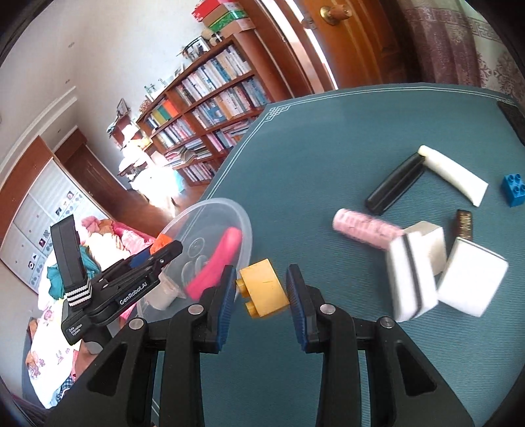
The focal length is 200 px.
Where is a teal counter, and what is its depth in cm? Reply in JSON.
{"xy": [312, 158], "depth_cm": 30.8}
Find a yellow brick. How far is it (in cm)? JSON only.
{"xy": [264, 289], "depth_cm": 10.9}
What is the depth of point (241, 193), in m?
0.349
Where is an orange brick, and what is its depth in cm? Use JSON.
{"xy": [161, 240], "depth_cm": 24.7}
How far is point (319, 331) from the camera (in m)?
0.068
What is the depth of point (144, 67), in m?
1.295
